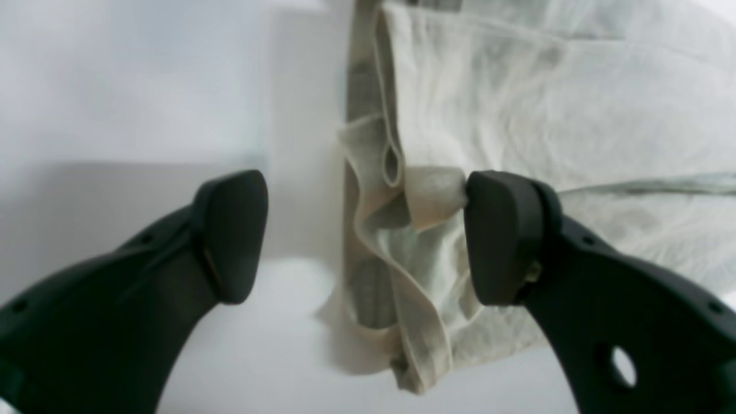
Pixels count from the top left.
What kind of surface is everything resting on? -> A smooth, pale, plain surface
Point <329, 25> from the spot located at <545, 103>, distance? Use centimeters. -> 8.9 centimetres
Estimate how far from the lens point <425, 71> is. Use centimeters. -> 9.9 centimetres
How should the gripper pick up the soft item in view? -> Pinch a raised fold gently
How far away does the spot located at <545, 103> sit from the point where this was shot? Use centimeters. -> 12.3 centimetres
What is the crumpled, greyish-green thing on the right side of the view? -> It is a piece of folded fabric.
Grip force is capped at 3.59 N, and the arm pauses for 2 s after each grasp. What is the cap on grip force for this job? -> The grip force is capped at 3.59 N.
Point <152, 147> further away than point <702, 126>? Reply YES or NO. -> NO
